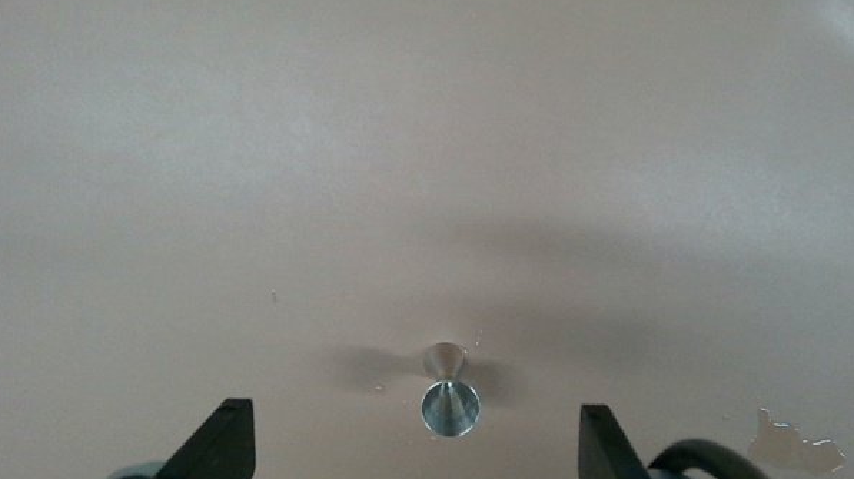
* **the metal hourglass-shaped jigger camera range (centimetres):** 47.3
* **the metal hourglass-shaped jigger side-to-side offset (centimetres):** right: 0.8
